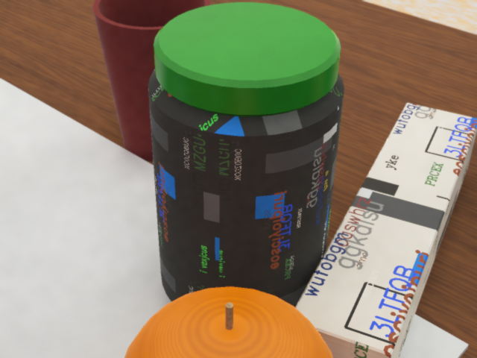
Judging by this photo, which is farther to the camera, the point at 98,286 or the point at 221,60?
the point at 98,286

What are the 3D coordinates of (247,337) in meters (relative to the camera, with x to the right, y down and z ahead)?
(0.003, 0.051, 0.237)

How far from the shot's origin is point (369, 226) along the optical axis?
0.342 meters

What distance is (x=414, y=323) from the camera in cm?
34.1

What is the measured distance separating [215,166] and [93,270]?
0.399ft

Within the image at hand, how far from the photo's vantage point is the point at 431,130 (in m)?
0.409

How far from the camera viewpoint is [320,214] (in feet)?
1.012

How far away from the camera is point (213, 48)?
0.278 m

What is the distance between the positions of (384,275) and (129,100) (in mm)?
185

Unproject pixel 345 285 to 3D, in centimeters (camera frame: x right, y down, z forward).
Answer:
(4.5, 4.5, 31.0)

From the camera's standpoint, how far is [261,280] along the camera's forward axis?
1.018 feet

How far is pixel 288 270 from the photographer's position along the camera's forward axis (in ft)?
1.025

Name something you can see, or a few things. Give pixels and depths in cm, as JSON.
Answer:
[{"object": "jar", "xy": [244, 147], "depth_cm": 26.9}]

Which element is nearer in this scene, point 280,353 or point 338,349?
point 280,353

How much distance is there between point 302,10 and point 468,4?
2514 mm

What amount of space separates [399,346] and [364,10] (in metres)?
0.394

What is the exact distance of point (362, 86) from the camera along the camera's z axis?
0.527 meters

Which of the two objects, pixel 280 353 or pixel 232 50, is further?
pixel 232 50
